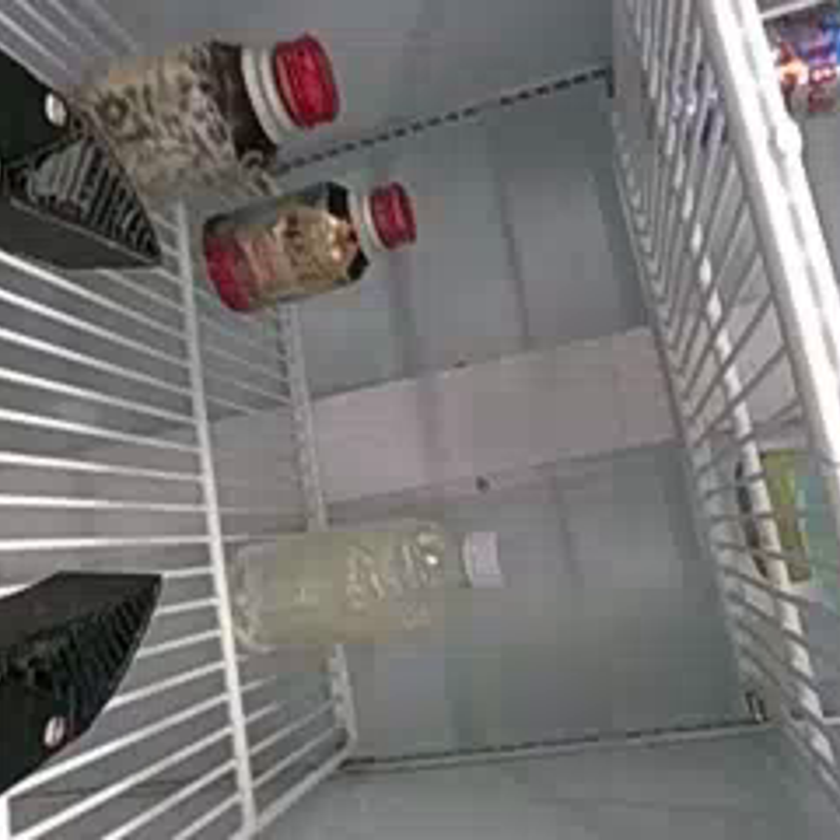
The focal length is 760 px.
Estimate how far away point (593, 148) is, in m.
0.59
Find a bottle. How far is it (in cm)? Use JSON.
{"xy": [292, 250], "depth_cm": 44.9}
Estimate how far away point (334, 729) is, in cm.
54.9
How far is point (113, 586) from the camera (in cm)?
17.5
